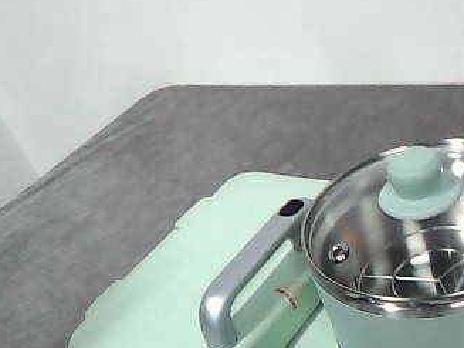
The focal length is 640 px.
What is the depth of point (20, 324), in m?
0.713
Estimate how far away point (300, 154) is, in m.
0.798
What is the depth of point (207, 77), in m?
1.070
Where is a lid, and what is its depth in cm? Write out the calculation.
Location: (433, 229)
Edge pixels: (420, 145), (449, 312)
Apparent span = sqrt((449 - 420)^2 + (312 - 145)^2) = 169 px
Actual span ≈ 10.0 cm
Distance = focal length * actual span / apparent span = 640 * 10.0 / 169 = 37.9 cm
